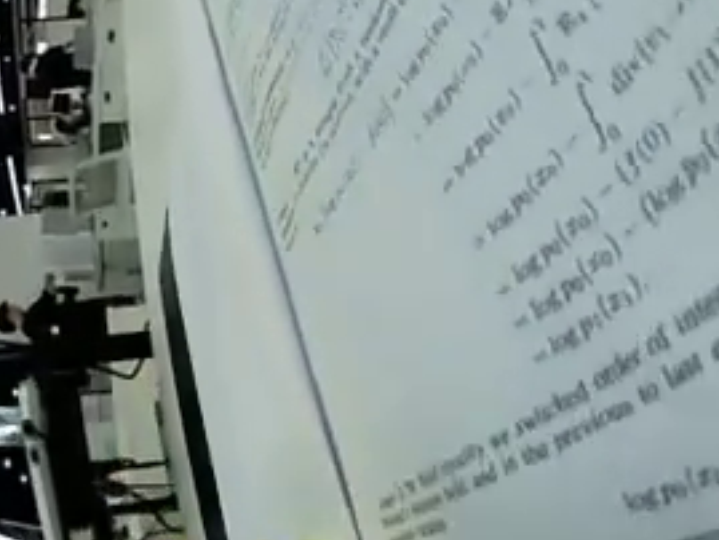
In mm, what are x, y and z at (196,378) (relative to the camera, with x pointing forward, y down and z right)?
(295, 59, -88)

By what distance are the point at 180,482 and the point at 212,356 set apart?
0.284 meters

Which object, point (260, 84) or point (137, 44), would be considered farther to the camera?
point (137, 44)

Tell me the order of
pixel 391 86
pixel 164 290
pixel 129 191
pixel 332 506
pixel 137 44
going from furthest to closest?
1. pixel 129 191
2. pixel 137 44
3. pixel 164 290
4. pixel 332 506
5. pixel 391 86

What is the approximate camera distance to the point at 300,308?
0.122 meters

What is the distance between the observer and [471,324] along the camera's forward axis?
0.068 meters

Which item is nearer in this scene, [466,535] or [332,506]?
[466,535]

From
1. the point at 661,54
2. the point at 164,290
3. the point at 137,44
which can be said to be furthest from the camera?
the point at 137,44

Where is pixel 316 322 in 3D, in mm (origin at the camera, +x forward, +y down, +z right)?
(114, 11, -9)

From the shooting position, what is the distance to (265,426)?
0.163 meters

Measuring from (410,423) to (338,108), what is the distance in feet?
0.176

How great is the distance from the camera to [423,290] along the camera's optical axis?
7.8cm

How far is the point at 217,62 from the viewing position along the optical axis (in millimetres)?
173

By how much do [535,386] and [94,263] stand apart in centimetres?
415.9

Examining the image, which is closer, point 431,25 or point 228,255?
point 431,25

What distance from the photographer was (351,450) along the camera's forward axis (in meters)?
0.103

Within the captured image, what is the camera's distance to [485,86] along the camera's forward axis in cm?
6.2

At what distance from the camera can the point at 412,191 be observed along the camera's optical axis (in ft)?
0.257

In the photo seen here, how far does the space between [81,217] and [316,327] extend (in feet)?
12.043

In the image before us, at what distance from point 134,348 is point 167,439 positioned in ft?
0.550

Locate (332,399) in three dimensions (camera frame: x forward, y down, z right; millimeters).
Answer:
(110, 26, -5)

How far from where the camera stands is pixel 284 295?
0.131m

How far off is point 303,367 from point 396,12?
0.077 meters
